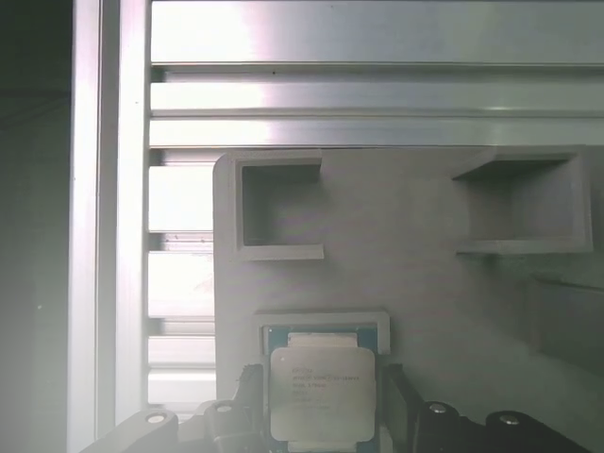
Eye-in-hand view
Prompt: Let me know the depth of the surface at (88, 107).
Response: 0.175 m

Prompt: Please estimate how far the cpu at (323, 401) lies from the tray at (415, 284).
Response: 0.064 m

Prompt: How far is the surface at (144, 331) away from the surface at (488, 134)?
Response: 0.187 m

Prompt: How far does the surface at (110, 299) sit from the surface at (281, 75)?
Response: 0.134 m

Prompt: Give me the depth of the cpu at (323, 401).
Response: 0.149 m

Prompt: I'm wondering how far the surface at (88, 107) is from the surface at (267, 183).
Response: 0.094 m

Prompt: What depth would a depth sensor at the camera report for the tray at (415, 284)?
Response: 0.167 m

